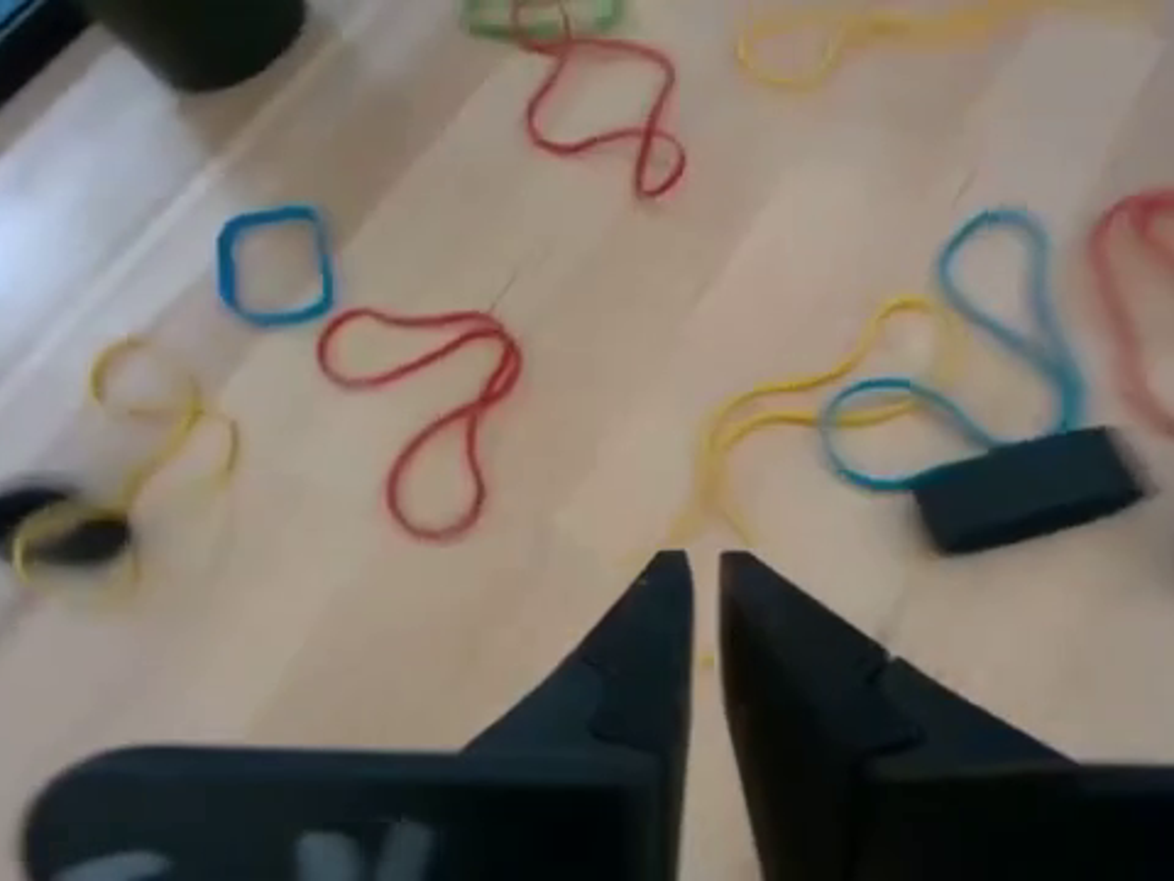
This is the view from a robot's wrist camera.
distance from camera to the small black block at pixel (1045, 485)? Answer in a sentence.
The distance between the lens and the small black block at pixel (1045, 485) is 208 mm.
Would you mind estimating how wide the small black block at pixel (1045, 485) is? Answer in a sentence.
To grasp the small black block at pixel (1045, 485), the gripper must open about 25 mm.
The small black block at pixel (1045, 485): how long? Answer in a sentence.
A ruler laid along the small black block at pixel (1045, 485) would read about 55 mm.
